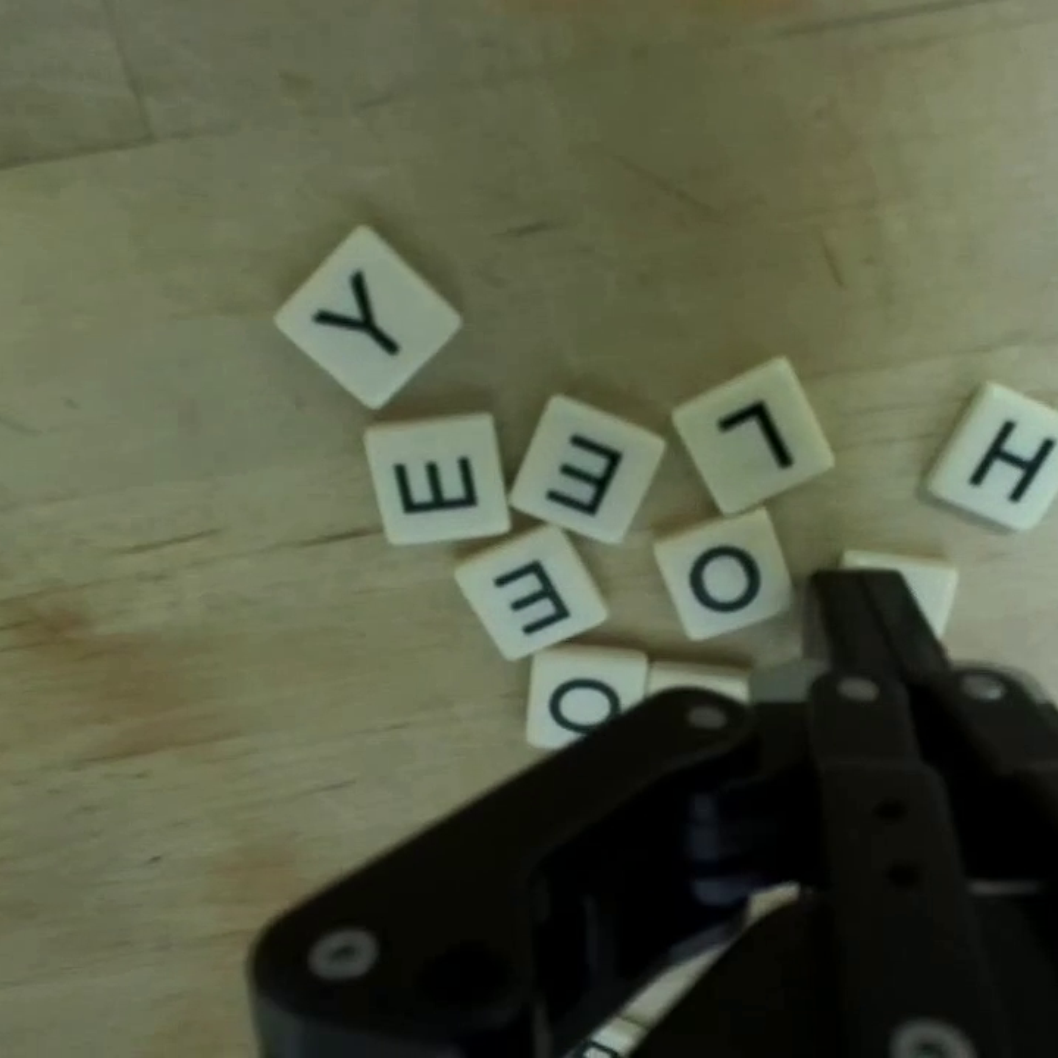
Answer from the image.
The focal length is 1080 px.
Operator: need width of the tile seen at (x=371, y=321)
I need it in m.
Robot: Roughly 0.019 metres.
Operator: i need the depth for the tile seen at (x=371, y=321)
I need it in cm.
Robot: Roughly 15.1 centimetres.
